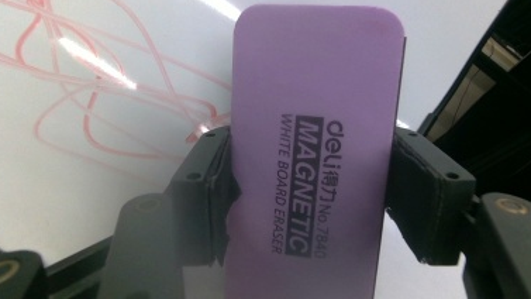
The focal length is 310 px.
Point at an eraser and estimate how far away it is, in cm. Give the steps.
Location: (319, 54)
Edge pixels: (231, 150), (388, 156)
Apparent size = sqrt((388 - 231)^2 + (156 - 150)^2) = 157 px
Real size: about 4.3 cm
Distance = focal length * real size / apparent size = 310 * 4.3 / 157 = 8.5 cm
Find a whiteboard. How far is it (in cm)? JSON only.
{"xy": [107, 33], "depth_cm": 12.2}
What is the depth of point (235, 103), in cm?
8.6
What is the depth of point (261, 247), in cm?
8.9
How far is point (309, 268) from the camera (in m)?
0.088
